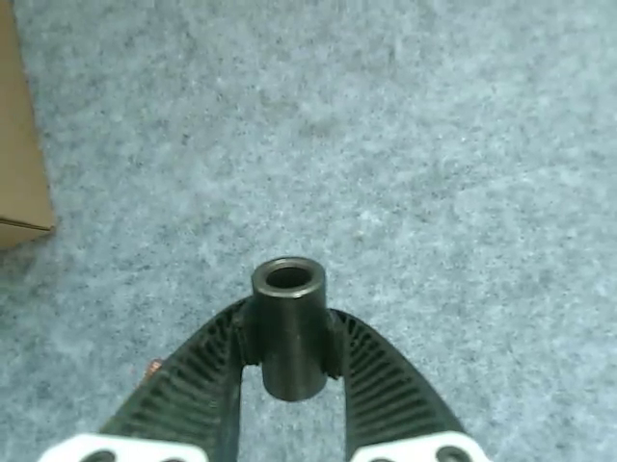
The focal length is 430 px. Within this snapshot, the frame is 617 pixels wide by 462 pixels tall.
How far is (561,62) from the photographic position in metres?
0.163

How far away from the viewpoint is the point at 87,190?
7.26 inches

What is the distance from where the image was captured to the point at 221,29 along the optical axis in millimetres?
186

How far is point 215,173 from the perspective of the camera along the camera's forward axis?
17.6 centimetres

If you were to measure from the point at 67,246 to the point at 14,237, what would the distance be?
1.9 centimetres

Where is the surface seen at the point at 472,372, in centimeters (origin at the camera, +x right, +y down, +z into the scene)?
(5.3, 4.9, 15.2)

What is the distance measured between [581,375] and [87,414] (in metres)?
0.182

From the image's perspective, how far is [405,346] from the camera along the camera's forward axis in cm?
15.6

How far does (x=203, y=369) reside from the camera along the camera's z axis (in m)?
0.094

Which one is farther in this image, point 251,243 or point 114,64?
point 114,64

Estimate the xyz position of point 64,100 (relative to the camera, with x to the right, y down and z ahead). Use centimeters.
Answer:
(-11.3, -5.8, 19.3)

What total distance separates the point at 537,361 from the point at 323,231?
0.087 meters

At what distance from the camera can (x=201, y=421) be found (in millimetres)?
81

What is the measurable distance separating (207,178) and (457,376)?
0.396 feet

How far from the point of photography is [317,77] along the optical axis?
0.176 m

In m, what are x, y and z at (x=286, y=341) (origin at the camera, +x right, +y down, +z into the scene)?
(-0.008, 0.027, 0.107)

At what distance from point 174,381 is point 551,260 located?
0.426 ft

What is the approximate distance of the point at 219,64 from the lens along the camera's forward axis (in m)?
0.184

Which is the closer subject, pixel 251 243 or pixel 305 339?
pixel 305 339

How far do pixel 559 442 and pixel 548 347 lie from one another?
0.101ft

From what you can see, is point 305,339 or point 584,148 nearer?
point 305,339

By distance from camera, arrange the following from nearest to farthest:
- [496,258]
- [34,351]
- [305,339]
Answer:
[305,339]
[496,258]
[34,351]

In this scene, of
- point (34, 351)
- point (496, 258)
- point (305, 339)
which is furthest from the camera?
point (34, 351)
